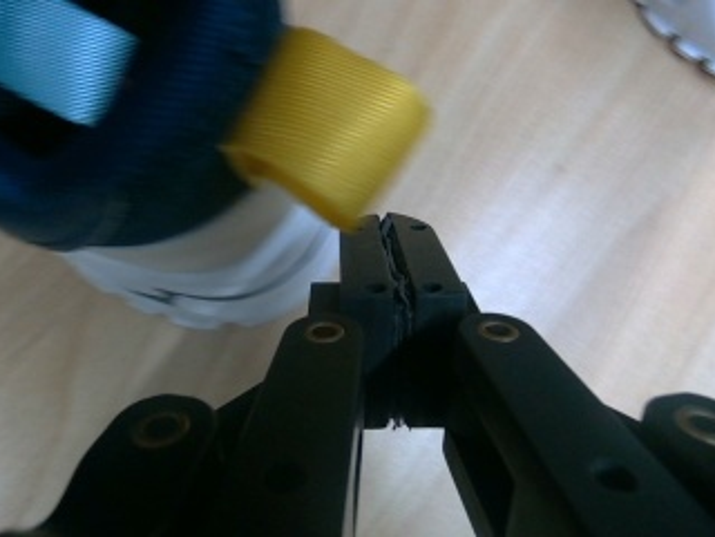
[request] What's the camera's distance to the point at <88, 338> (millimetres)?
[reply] I'd say 144 millimetres.
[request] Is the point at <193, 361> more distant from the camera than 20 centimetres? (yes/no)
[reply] no
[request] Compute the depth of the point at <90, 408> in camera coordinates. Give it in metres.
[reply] Around 0.142 metres.
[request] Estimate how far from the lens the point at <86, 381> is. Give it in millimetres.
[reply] It's about 143 millimetres away.
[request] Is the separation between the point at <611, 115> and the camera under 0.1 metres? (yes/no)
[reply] no
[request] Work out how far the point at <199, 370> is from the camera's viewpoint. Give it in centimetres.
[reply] I'd say 14.7 centimetres.
